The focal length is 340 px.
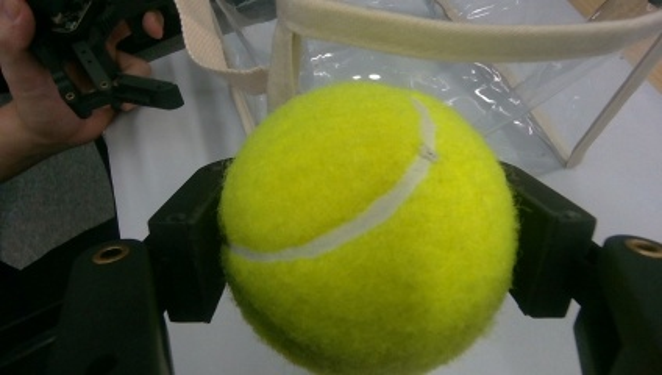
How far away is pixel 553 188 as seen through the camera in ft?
0.921

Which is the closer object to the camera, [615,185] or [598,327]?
[598,327]

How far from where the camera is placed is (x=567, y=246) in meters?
0.072

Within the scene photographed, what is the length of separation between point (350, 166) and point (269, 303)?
3.1cm

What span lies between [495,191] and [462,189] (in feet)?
0.034

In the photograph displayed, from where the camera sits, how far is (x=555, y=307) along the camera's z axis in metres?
0.078

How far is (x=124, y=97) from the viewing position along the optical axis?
240 mm

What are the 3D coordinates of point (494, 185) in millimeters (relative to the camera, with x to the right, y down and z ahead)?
(35, 0, 72)

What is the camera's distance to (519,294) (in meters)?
0.082

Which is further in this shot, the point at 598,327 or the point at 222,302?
the point at 222,302

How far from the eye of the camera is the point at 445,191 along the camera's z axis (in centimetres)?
6.5

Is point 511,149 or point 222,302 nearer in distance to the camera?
point 222,302

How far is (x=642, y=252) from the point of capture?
65 mm

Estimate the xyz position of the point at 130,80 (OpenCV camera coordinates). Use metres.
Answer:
(-0.140, -0.074, 0.235)

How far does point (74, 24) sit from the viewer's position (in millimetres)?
243

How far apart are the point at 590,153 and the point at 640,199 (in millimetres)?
50

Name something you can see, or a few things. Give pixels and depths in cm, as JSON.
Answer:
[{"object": "ball", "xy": [367, 227], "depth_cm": 6.2}]

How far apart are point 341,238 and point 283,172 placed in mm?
18
